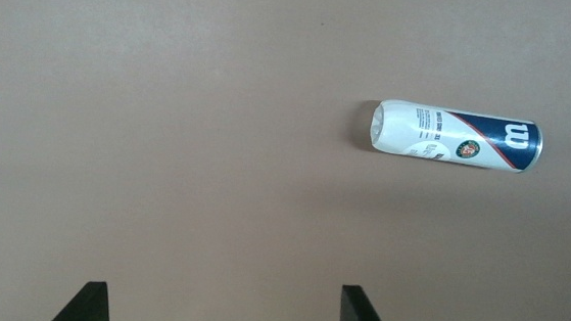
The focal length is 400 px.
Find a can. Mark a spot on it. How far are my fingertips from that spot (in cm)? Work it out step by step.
Where the fingertips would meet: pixel (225, 307), depth ≈ 16.4 cm
Can: pixel (407, 128), depth ≈ 52.5 cm
Forward = object depth − fingertip depth = 52.5 − 16.4 = 36.1 cm
Right of the fingertips ≈ 21.9 cm
Down from the fingertips ≈ -10.1 cm
Straight-line distance = √(forward² + right² + down²) = √(36.1² + 21.9² + (-10.1)²) = 43.4 cm
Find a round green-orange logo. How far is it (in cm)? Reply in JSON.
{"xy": [468, 148], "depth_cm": 52.8}
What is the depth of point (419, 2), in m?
0.56
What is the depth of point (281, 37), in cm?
57.6
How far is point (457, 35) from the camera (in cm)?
56.6
